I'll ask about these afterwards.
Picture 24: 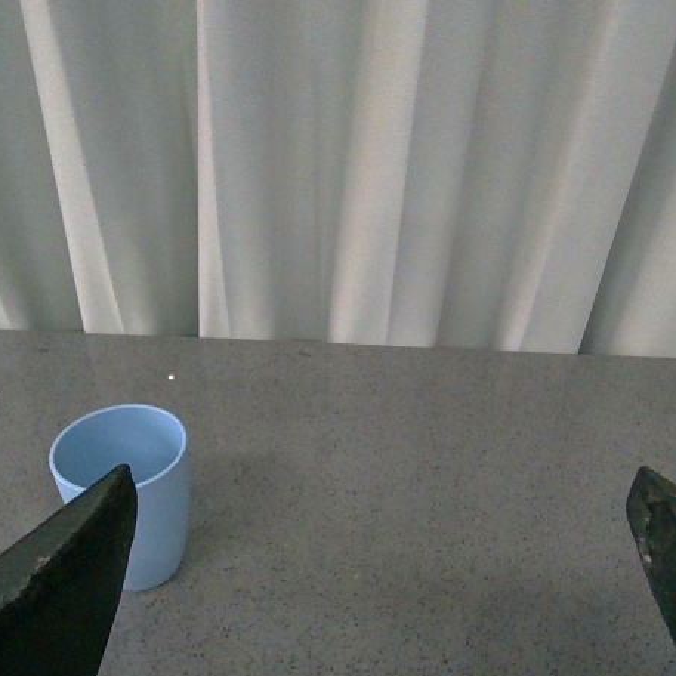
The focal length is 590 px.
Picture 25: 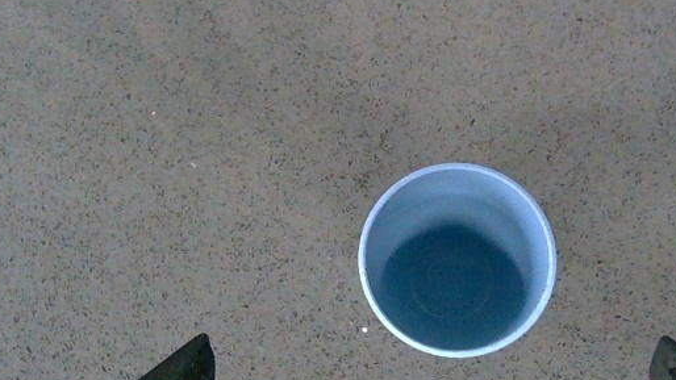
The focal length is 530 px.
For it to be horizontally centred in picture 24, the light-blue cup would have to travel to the right.
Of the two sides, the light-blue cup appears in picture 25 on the right.
